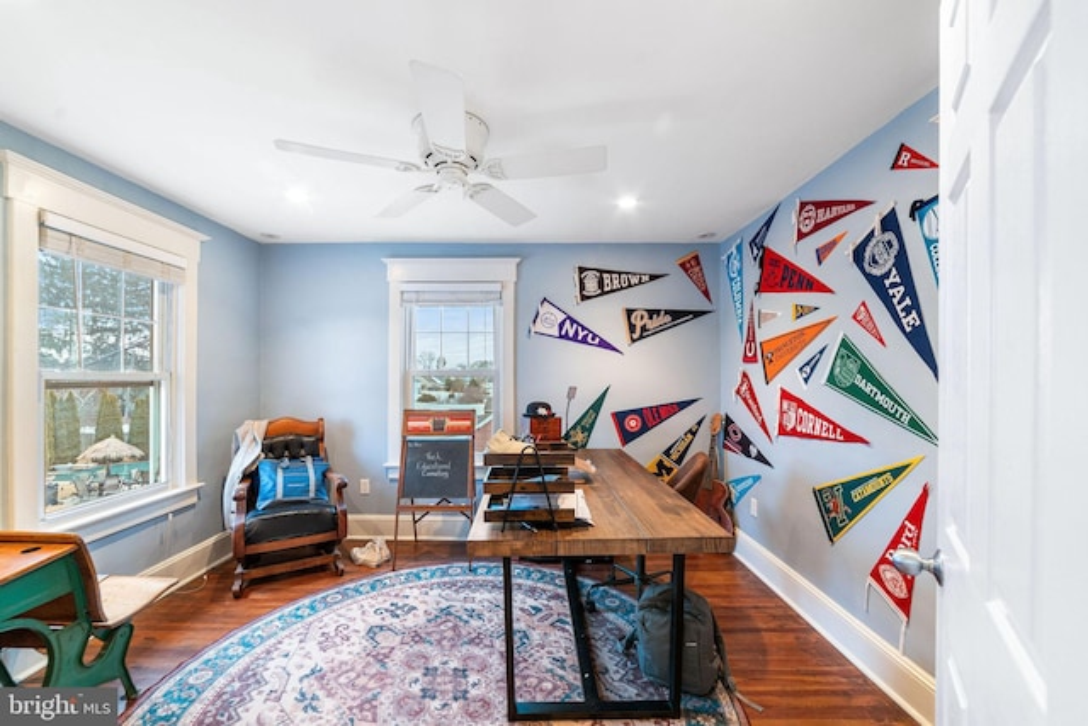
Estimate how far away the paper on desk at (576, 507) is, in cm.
174.3
